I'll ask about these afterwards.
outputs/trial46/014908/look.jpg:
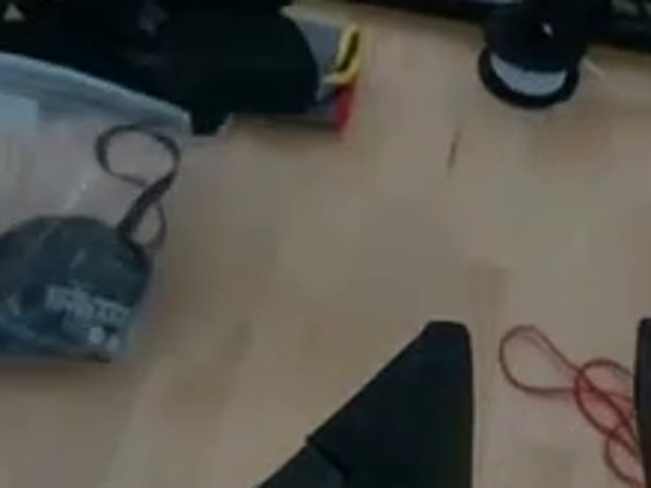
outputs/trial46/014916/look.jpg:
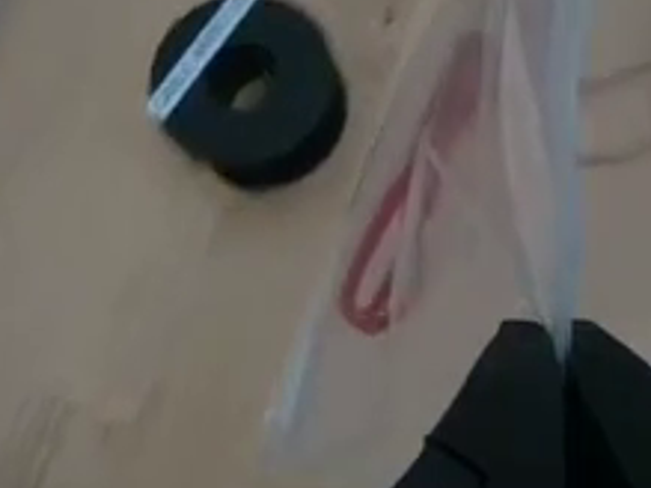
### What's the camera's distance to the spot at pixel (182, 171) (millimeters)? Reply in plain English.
Approximately 386 mm.

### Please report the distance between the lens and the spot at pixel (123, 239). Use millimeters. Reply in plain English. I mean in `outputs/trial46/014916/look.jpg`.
Depth: 384 mm.

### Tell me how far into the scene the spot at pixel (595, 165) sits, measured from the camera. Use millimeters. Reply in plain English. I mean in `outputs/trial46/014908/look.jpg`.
575 mm from the camera.

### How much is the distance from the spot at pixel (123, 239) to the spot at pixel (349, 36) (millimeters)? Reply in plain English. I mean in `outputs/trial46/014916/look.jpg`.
It's about 118 mm.

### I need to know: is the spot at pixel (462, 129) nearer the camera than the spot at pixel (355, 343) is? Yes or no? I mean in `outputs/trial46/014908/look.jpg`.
no

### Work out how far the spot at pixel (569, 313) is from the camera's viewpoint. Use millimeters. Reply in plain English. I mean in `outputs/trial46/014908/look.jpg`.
I'd estimate 516 mm.

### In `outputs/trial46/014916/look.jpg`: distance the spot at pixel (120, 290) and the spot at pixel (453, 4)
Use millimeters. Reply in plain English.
170 mm or so.

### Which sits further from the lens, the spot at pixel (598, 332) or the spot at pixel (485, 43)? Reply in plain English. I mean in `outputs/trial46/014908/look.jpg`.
The farther one is the spot at pixel (485, 43).

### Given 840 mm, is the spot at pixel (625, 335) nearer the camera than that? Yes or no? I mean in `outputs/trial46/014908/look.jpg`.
yes

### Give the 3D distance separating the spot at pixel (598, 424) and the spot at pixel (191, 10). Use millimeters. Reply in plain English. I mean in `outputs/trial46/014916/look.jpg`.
My estimate is 310 mm.

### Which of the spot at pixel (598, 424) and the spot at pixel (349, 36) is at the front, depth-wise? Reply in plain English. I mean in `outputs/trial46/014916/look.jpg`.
The spot at pixel (598, 424) sits closer.

